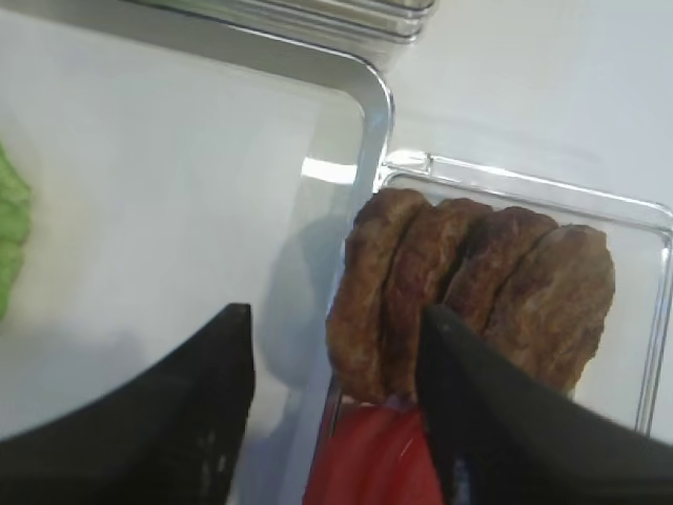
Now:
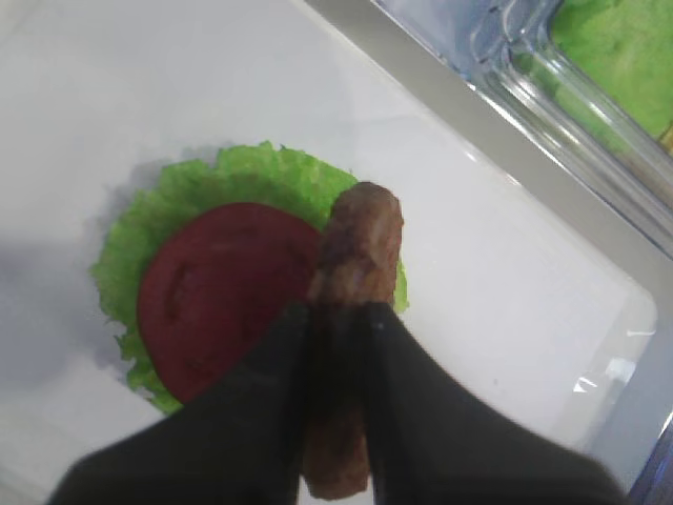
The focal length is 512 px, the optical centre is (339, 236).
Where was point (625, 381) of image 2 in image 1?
[349, 182]
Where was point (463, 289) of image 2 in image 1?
[130, 157]
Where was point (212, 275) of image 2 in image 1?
out of view
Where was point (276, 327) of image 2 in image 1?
on the gripper
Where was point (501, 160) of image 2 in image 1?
[117, 23]
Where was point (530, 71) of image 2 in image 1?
out of view
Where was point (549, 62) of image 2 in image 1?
out of view
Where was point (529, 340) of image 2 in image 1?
[222, 179]
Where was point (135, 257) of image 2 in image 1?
out of view
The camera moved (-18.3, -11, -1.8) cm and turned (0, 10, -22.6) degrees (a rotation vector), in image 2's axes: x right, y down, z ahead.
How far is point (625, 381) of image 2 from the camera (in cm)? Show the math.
Match in image 1: (349, 182)
Lens distortion: small
With the camera's turn undone = (349, 182) rotated by (0, -10, 22.6) degrees = (282, 172)
Shift in x = 282 − 625 = -343 px
Pixels from centre = 282 − 339 = -57 px
Depth = (focal length × move right − pixels from centre × move ahead) / shift = (512 × (-18.3) − (-57) × (-1.8)) / (-343) = (-9369.6 − 102.6) / (-343) = -9472.2 / (-343) = 27.6 cm
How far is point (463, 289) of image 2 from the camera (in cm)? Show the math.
Match in image 1: (130, 157)
Lens distortion: small
With the camera's turn undone = (130, 157) rotated by (0, -10, 22.6) degrees = (72, 51)
Shift in x = 72 − 463 = -391 px
Pixels from centre = 72 − 339 = -267 px
Depth = (focal length × move right − pixels from centre × move ahead) / shift = (512 × (-18.3) − (-267) × (-1.8)) / (-391) = (-9369.6 − 480.6) / (-391) = -9850.2 / (-391) = 25.2 cm
